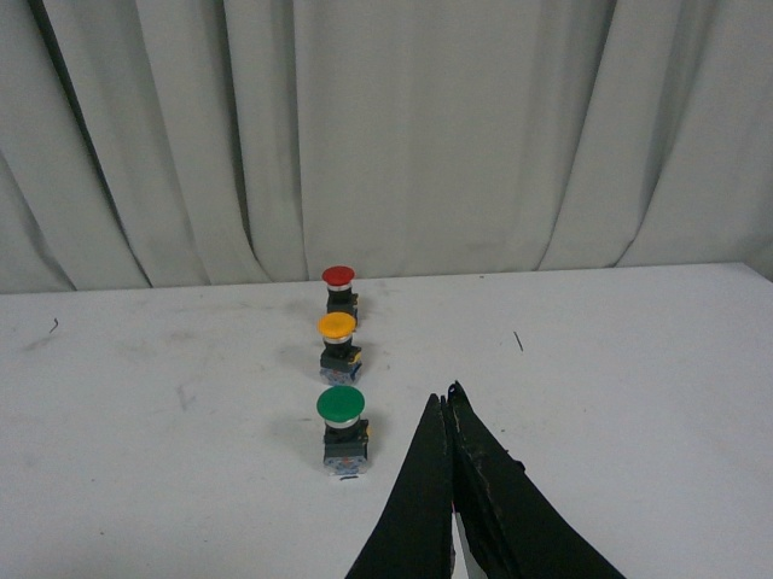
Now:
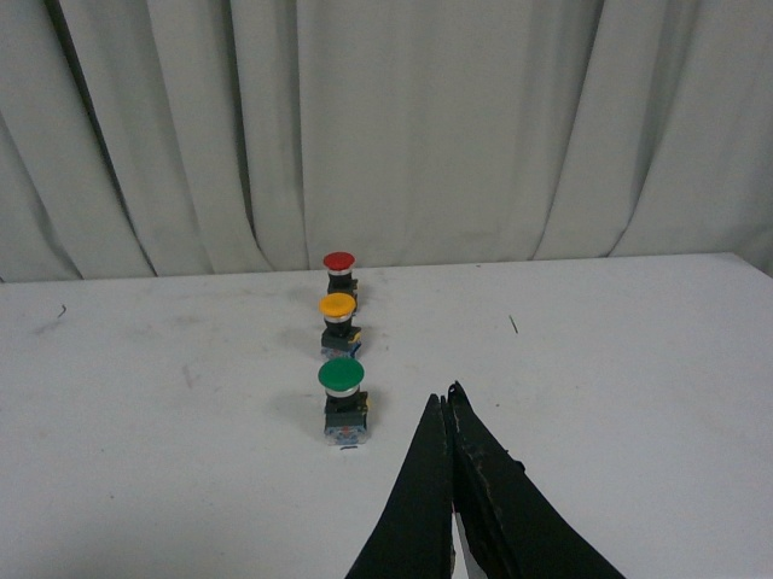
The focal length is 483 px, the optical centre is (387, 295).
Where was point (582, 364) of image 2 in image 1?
[591, 385]
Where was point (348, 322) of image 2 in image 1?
[348, 343]
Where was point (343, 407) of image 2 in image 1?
[343, 437]
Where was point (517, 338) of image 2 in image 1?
[523, 356]
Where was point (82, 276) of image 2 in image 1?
[75, 288]
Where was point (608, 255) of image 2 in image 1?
[615, 265]
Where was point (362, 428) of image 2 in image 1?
[363, 458]
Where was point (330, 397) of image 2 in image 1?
[329, 428]
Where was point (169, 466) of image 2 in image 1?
[162, 497]
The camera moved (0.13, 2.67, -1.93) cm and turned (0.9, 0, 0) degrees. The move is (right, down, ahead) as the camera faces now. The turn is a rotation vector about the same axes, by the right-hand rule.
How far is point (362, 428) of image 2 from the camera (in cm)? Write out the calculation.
In image 1: (363, 458)
Lens distortion: small
With the camera's turn undone = (363, 458) rotated by (-0.9, 0, 0) degrees = (363, 466)
Shift in y = 466 − 428 = 38 px
Pixels from centre = 466 − 295 = 171 px
Depth = (focal length × move down − pixels from centre × move ahead) / shift = (483 × 2.67 − 171 × (-1.93)) / 38 = (1289.61 − (-330.03)) / 38 = 1619.64 / 38 = 42.6 cm
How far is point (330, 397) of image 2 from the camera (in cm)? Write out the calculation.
In image 1: (329, 428)
Lens distortion: small
With the camera's turn undone = (329, 428) rotated by (-0.9, 0, 0) degrees = (329, 436)
Shift in y = 436 − 397 = 39 px
Pixels from centre = 436 − 295 = 141 px
Depth = (focal length × move down − pixels from centre × move ahead) / shift = (483 × 2.67 − 141 × (-1.93)) / 39 = (1289.61 − (-272.13)) / 39 = 1561.74 / 39 = 40.0 cm
